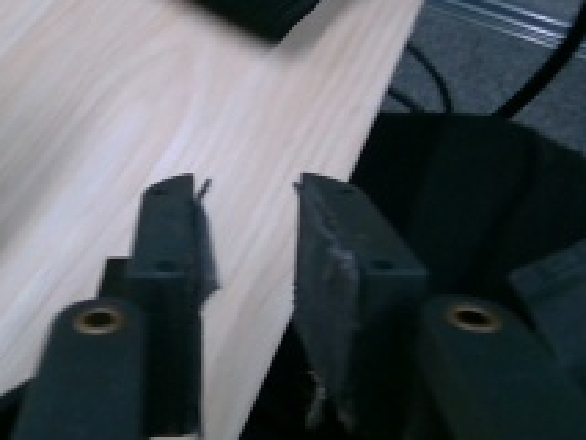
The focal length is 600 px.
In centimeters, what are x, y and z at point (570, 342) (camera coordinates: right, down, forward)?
(9.6, 4.3, 23.0)

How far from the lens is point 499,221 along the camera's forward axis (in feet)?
0.956

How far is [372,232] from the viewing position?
8.8 cm

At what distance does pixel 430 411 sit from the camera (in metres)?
0.072

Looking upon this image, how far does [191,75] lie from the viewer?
0.178 m

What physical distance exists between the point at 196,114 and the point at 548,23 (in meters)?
1.232

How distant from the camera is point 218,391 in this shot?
0.438 feet

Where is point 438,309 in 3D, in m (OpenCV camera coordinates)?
(0.017, 0.011, 0.075)

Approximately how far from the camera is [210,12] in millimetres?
193

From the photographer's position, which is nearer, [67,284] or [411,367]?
[411,367]

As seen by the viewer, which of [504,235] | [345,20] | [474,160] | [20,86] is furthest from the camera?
[474,160]

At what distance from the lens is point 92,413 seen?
5.5 centimetres

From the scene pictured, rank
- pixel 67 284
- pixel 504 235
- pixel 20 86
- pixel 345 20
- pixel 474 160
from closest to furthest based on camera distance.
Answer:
pixel 67 284, pixel 20 86, pixel 345 20, pixel 504 235, pixel 474 160

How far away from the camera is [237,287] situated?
14.7 centimetres

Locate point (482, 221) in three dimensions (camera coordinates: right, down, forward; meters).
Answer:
(0.085, 0.000, 0.291)

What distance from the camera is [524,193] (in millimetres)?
302

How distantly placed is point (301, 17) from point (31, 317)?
0.121m

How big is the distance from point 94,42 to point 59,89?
0.071 ft

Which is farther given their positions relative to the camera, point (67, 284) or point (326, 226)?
point (67, 284)

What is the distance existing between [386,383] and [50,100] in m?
0.128

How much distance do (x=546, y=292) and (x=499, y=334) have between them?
182 millimetres

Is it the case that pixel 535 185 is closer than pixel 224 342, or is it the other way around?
pixel 224 342

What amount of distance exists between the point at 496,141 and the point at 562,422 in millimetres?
283
